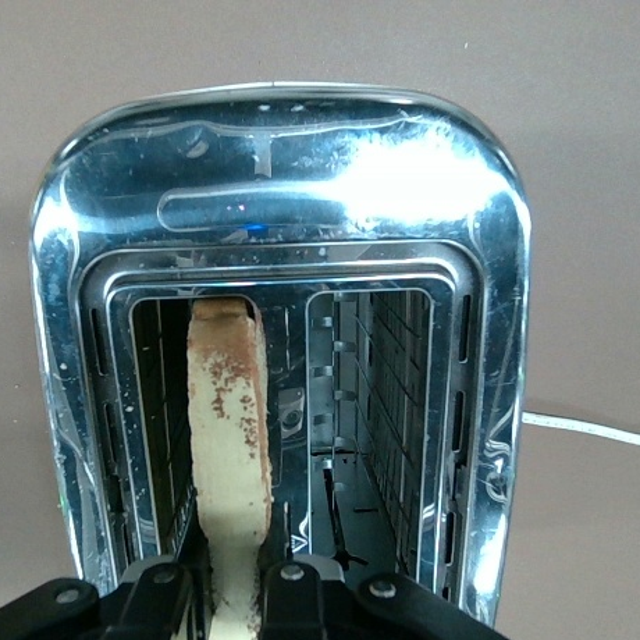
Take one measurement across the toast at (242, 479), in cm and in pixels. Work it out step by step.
Physical size ≈ 2.0 cm
Opposite edges: (194, 481), (270, 478)
Size in pixels = sqrt((270 - 194)^2 + (481 - 478)^2) = 76 px
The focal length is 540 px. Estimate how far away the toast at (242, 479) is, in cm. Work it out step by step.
Distance from the camera = focal length * physical size / size in pixels = 540 * 2.0 / 76 = 14.2 cm
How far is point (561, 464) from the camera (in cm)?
37.5
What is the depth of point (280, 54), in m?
0.301
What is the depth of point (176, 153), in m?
0.145
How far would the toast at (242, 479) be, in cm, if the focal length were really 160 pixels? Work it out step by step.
Distance from the camera = focal length * physical size / size in pixels = 160 * 2.0 / 76 = 4.2 cm
